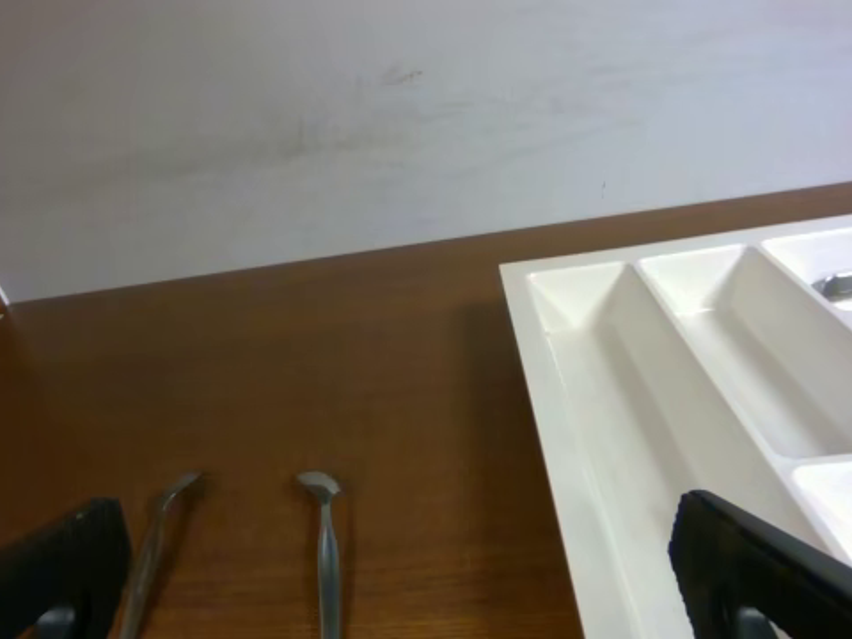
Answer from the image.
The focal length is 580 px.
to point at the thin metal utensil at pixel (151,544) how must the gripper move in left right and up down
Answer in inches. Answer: left: 5.5, down: 7.0
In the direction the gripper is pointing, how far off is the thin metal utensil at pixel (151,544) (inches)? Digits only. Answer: 6.3
